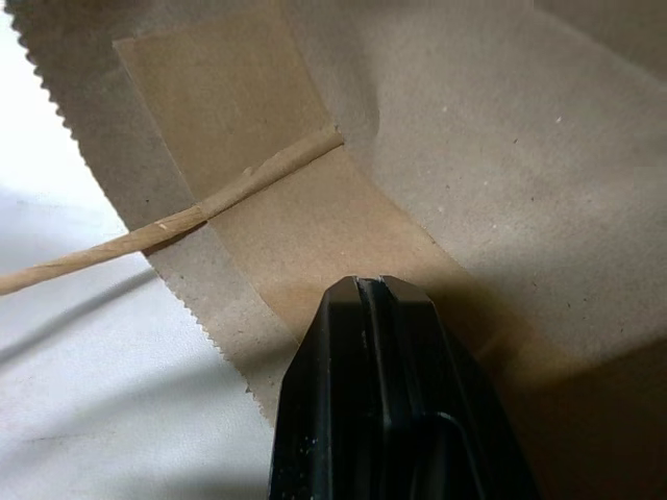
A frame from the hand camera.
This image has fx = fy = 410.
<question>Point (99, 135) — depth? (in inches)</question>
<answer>Approx. 4.4 inches.</answer>
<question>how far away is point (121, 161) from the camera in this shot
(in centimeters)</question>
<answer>Approx. 11.1 centimeters.</answer>
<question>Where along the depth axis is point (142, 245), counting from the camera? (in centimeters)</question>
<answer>Approx. 10.8 centimeters.</answer>
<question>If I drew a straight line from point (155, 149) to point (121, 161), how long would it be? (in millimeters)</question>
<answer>Approx. 10 millimeters.</answer>
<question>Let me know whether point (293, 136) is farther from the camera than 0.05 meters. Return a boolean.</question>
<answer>True</answer>
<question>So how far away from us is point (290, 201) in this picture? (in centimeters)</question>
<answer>Approx. 11.4 centimeters.</answer>
